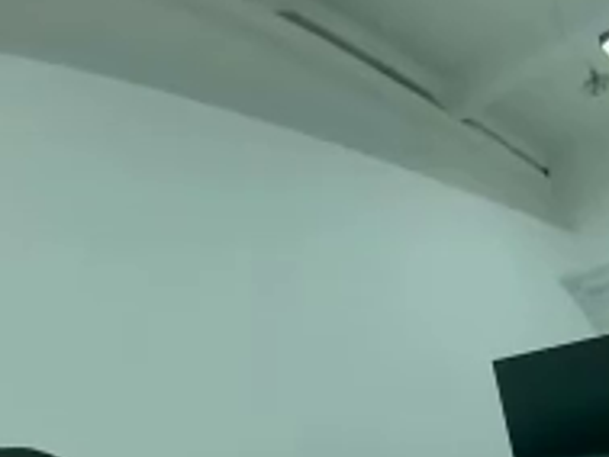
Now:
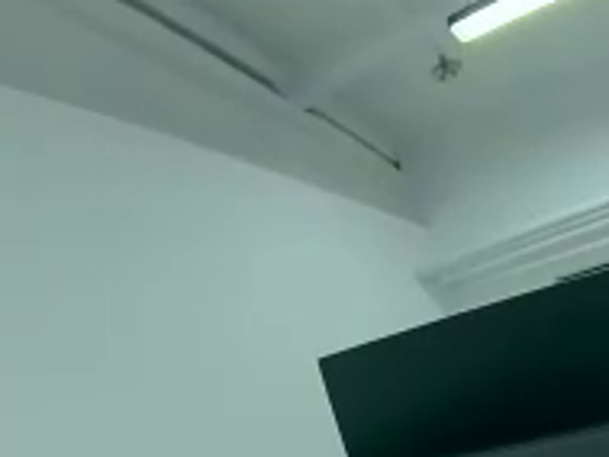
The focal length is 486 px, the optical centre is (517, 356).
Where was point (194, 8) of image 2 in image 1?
[360, 27]
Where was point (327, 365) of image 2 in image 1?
[499, 366]
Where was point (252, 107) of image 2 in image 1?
[415, 119]
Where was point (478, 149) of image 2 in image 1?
out of view
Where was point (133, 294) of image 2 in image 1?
[311, 287]
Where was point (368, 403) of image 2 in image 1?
[533, 402]
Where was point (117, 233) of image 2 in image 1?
[298, 233]
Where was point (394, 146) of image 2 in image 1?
[544, 154]
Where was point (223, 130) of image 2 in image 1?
[389, 140]
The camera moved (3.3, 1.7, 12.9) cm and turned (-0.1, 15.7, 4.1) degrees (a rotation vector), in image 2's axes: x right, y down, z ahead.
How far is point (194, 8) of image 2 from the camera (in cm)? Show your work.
Match in image 1: (360, 27)
Lens distortion: too large to triangulate
Estimated depth ≈ 216.0 cm
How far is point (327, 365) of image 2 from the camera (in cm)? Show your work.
Match in image 1: (499, 366)
Lens distortion: too large to triangulate
Estimated depth ≈ 85.9 cm
